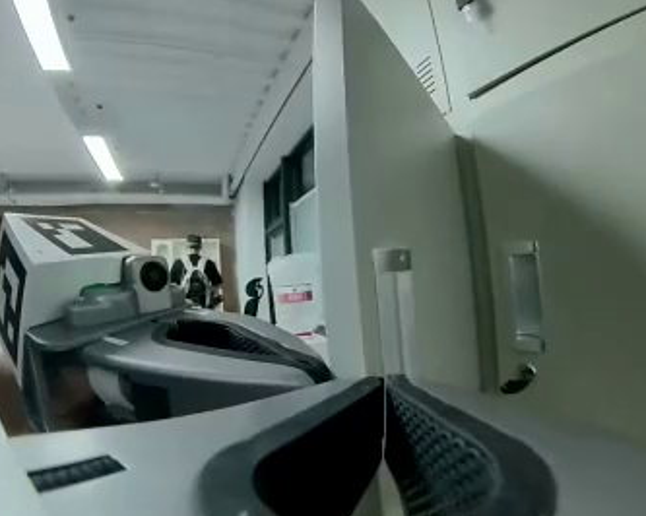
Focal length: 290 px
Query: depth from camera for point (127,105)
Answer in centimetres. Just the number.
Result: 237.1
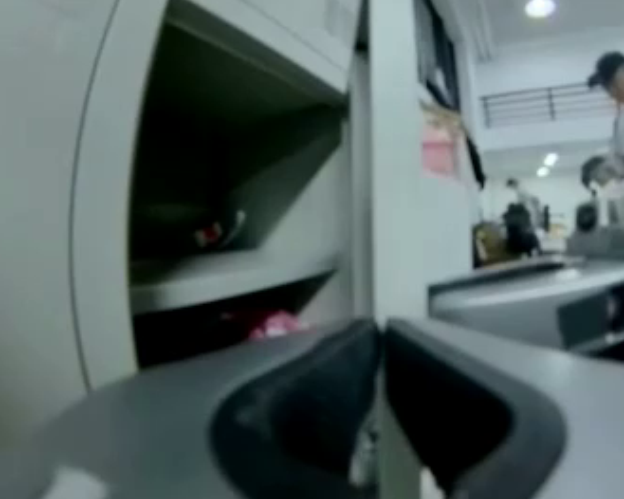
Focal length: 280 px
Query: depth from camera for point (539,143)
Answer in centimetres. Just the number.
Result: 407.6
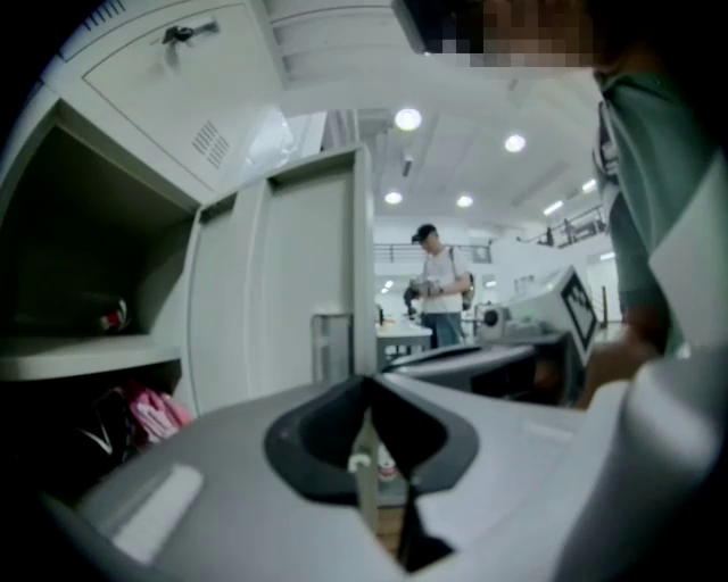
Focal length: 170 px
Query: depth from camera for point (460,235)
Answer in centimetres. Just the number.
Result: 603.4
